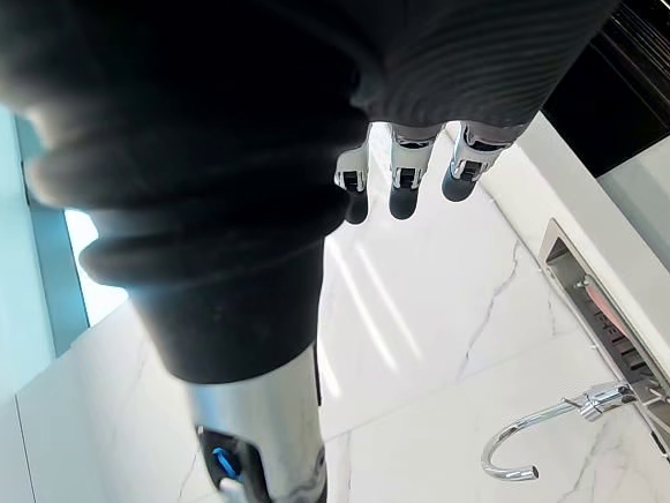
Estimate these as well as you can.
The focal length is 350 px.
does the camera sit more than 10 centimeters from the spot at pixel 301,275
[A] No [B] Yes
[A] No
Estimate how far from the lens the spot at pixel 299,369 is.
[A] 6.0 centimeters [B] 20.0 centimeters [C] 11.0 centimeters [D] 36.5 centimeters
[A] 6.0 centimeters
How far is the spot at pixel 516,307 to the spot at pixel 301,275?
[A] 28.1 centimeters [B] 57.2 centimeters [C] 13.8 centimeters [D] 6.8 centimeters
[B] 57.2 centimeters
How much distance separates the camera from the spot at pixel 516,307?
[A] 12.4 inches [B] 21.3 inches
[B] 21.3 inches
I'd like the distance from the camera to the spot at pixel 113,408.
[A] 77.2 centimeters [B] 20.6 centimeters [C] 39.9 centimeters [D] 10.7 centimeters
[A] 77.2 centimeters
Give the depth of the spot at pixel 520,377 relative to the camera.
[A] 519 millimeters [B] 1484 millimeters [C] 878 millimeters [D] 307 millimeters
[A] 519 millimeters
